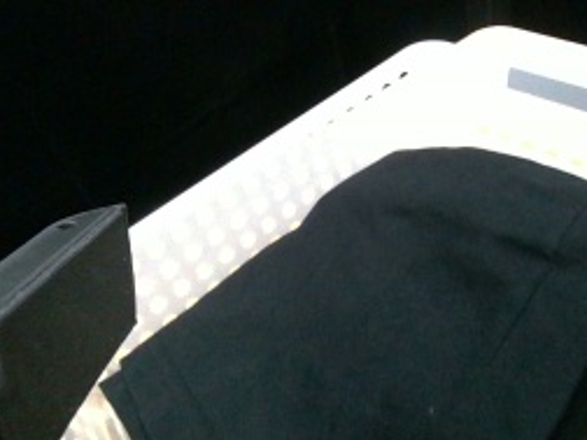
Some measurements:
Operator: Along the viewing direction, how far away is the black cloth seen at [427, 320]?
Robot: 203 mm
